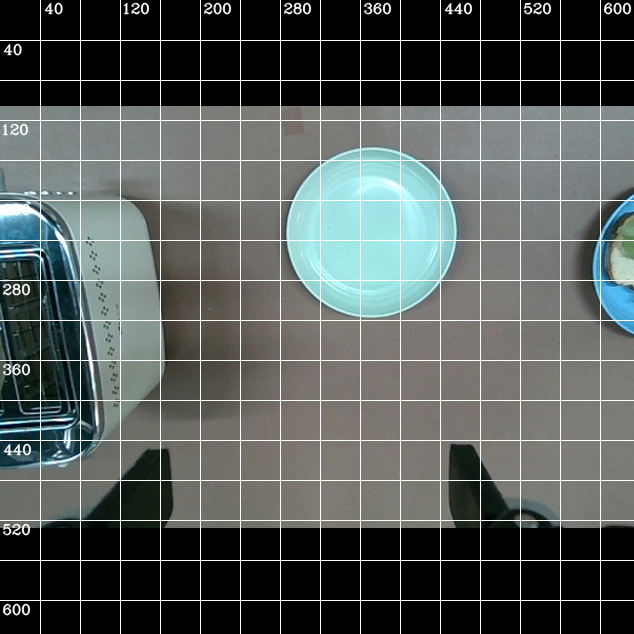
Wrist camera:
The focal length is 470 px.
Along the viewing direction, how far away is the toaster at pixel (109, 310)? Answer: 44.6 cm
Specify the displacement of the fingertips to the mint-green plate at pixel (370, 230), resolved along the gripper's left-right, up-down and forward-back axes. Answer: 4.2 cm right, 8.4 cm up, 41.2 cm forward
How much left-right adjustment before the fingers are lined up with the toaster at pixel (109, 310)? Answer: 21.3 cm left
